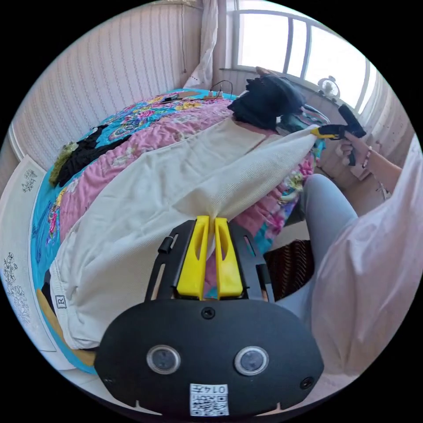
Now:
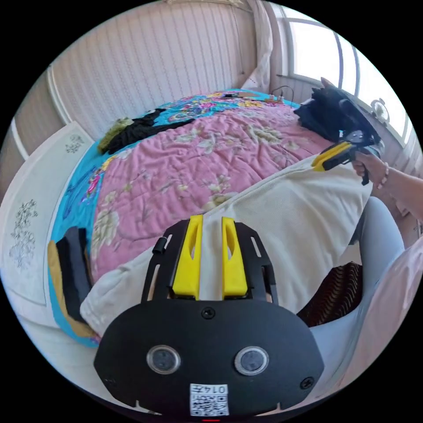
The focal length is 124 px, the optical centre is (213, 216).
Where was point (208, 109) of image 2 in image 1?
[146, 119]
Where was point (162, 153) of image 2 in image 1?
[102, 181]
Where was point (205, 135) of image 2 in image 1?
[139, 152]
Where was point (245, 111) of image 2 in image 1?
[180, 116]
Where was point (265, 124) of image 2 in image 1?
[196, 128]
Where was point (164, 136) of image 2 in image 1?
[103, 161]
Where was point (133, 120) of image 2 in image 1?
[77, 143]
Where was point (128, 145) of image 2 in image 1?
[74, 175]
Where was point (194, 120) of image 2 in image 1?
[130, 136]
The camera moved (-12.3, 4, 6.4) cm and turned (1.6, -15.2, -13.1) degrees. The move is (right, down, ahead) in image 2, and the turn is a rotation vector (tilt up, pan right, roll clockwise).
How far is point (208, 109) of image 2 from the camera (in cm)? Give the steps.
Match in image 1: (146, 119)
Lens distortion: too large to triangulate
Depth ≈ 88.5 cm
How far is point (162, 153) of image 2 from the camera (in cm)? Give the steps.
Match in image 1: (102, 181)
Lens distortion: too large to triangulate
Depth ≈ 54.2 cm
